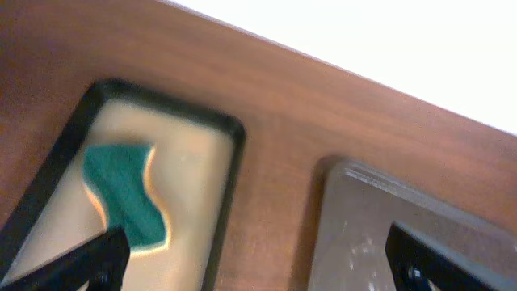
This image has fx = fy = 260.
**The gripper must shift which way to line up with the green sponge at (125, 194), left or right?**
left

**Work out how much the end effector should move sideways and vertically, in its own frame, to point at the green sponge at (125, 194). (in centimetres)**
left: 13.4; down: 8.7

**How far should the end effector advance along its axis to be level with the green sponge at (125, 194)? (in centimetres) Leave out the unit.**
14.4

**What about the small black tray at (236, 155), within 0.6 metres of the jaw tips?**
Yes

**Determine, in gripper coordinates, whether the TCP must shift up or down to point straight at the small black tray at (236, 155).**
down

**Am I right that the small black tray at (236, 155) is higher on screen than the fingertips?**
Yes

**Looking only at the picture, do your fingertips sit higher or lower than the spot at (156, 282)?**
Higher

